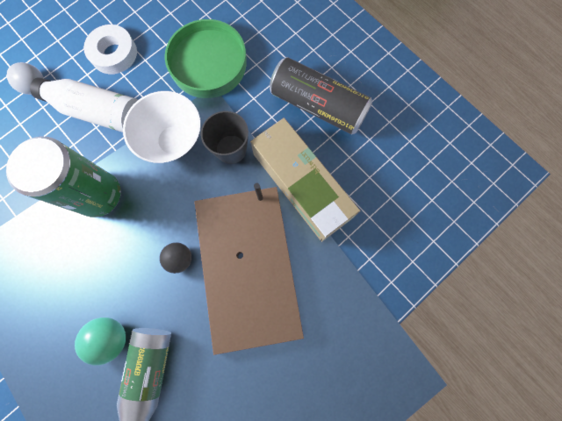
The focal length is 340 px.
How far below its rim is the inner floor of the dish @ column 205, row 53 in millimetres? 18 millimetres
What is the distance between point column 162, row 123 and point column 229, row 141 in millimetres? 98 millimetres
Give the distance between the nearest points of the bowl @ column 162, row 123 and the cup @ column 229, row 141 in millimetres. 6 millimetres
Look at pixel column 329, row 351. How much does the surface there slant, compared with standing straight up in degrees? 90°
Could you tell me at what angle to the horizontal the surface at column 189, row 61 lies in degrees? 0°
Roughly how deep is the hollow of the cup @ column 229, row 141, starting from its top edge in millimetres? 52 millimetres
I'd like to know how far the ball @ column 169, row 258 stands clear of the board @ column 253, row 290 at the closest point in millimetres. 13 millimetres
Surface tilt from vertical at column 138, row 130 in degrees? 33°
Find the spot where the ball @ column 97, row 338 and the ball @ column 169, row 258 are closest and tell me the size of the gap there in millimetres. 81 millimetres
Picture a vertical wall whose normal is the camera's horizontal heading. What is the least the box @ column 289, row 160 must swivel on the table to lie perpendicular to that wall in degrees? 33°
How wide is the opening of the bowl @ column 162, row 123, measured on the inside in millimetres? 96 millimetres
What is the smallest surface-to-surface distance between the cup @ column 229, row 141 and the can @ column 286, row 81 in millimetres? 67 millimetres
